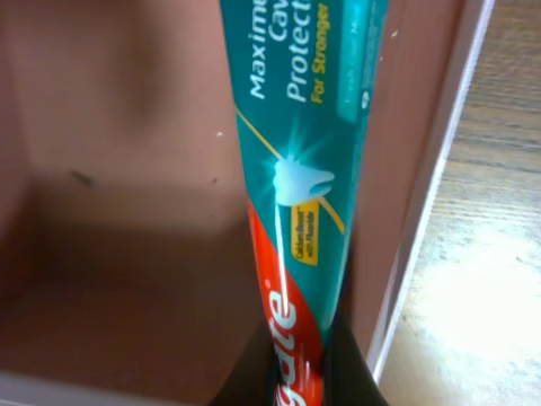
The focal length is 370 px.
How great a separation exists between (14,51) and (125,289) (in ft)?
0.488

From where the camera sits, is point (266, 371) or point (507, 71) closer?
point (266, 371)

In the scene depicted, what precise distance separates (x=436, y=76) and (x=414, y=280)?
0.380ft

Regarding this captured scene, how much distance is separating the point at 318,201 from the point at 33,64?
195 mm

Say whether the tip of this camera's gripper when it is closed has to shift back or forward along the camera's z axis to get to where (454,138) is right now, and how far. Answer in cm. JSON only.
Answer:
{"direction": "forward", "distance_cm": 8.1}

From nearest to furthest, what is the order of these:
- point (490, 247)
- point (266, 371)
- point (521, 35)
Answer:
point (266, 371), point (521, 35), point (490, 247)

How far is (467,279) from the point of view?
0.208 metres

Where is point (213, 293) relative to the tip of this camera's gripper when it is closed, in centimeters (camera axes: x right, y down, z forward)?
(-4.0, 2.4, 14.4)

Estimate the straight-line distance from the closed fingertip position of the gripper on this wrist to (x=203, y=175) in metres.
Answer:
0.126

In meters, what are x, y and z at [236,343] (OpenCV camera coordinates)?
(-0.019, 0.079, 0.208)

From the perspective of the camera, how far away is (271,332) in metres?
0.077

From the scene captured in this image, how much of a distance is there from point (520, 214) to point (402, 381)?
0.139 metres

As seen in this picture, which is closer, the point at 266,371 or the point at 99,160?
the point at 266,371

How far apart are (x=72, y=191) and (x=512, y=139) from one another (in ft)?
0.788

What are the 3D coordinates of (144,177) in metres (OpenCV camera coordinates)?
(-0.071, -0.014, 0.209)

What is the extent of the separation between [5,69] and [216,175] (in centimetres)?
11.8

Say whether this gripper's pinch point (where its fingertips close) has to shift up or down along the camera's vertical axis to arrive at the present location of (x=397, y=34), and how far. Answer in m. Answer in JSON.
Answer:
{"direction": "up", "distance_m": 0.110}

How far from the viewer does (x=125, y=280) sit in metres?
0.247

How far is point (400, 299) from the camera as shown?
0.220 metres

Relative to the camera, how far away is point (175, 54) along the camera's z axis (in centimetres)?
17.9

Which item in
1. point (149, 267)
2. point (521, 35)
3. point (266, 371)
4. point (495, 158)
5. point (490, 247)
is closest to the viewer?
point (266, 371)

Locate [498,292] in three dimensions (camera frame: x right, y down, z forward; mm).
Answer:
(135, 53, 209)

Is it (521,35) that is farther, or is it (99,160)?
(99,160)

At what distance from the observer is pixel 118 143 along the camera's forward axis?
202 mm

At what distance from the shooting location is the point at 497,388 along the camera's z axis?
24.1 centimetres

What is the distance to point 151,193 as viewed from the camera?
8.37 inches

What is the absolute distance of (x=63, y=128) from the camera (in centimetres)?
20.3
